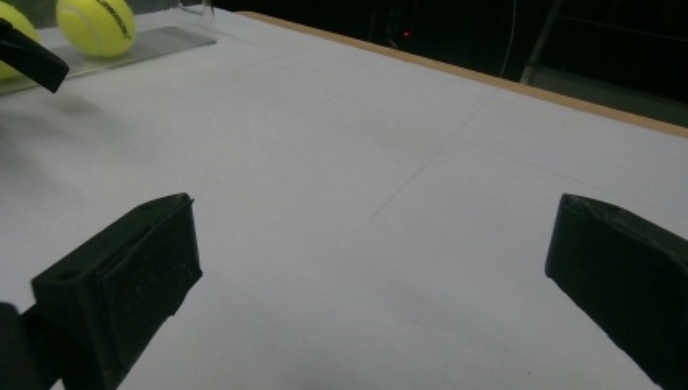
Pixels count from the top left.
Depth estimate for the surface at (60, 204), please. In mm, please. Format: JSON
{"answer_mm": 200}
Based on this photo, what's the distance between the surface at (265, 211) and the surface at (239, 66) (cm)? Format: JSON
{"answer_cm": 24.4}
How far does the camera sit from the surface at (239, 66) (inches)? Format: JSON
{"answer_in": 15.4}
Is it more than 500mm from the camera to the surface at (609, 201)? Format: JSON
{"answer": false}
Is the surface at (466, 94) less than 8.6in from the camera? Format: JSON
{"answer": false}
